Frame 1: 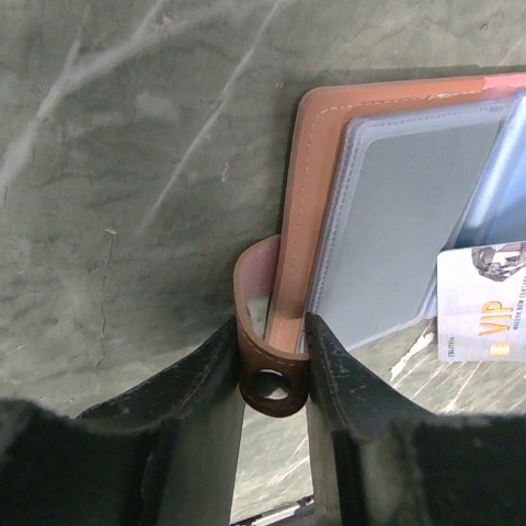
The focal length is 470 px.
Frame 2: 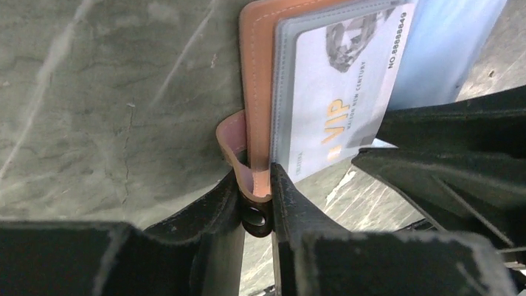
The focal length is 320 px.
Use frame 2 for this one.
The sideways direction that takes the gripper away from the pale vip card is left.
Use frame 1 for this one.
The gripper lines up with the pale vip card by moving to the right.
